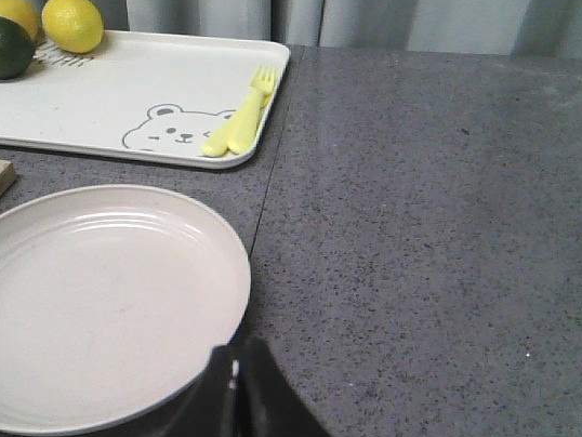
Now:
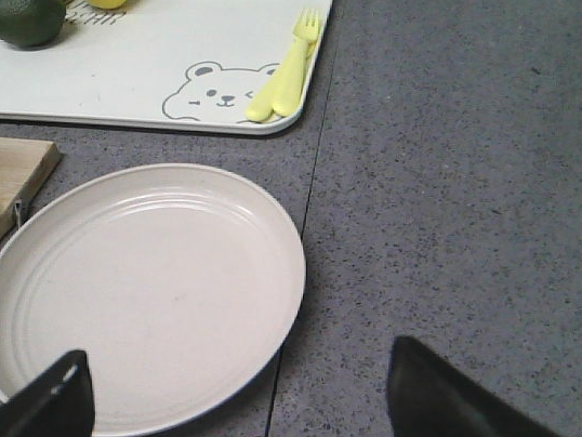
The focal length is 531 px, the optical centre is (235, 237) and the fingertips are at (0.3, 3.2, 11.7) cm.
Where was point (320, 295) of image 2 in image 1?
[264, 312]
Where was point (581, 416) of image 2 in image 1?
[502, 427]
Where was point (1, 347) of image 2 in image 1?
out of view
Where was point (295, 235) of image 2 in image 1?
[243, 254]
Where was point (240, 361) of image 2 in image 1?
[180, 369]
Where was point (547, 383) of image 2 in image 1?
[472, 396]
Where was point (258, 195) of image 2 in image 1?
[209, 216]
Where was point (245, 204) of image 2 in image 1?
[195, 225]
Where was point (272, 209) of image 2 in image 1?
[222, 230]
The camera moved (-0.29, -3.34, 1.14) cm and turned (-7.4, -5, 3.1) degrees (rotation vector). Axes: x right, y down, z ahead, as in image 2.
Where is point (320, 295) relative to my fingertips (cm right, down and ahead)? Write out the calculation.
Same point in image 1: (264, 312)
Lens distortion: small
Corrected for the turn = (264, 312) rotated by (7.4, 5, -3.1) degrees = (313, 240)
Disparity in y = 240 - 295 = -55 px
Pixels from centre = 240 - 237 = 3 px
Depth = (focal length × move down - pixels from centre × move ahead) / disparity = (531 × (-3.34) - 3 × 1.14) / (-55) = (-1773.54 - 3.42) / (-55) = -1776.96 / (-55) = 32.3 cm
Right of the camera = (x - centre x) × depth / focal length = (320 - 235) × 32.3 / 531 = 5.2 cm
Down from the camera = (y - centre y) × depth / focal length = (295 - 237) × 32.3 / 531 = 3.5 cm
From the fingertips = (right, down, depth) - fingertips = (5.2, 3.5, 32.3) - (0.3, 3.2, 11.7) = (4.9, 0.3, 20.6) cm
Would closing now pinch that exact spot? no
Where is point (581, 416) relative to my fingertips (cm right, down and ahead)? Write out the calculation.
Same point in image 1: (502, 427)
Lens distortion: small
Corrected for the turn = (502, 427) rotated by (7.4, 5, -3.1) degrees = (560, 344)
Disparity in y = 344 - 416 = -72 px
Pixels from centre = 344 - 237 = 107 px
Depth = (focal length × move down - pixels from centre × move ahead) / disparity = (531 × (-3.34) - 107 × 1.14) / (-72) = (-1773.54 - 121.98) / (-72) = -1895.52 / (-72) = 26.3 cm
Right of the camera ≈ 17.0 cm
Down from the camera ≈ 8.8 cm
From the fingertips = (right, down, depth) - fingertips = (17.0, 8.8, 26.3) - (0.3, 3.2, 11.7) = (16.7, 5.6, 14.6) cm
Would closing now pinch that exact spot? no
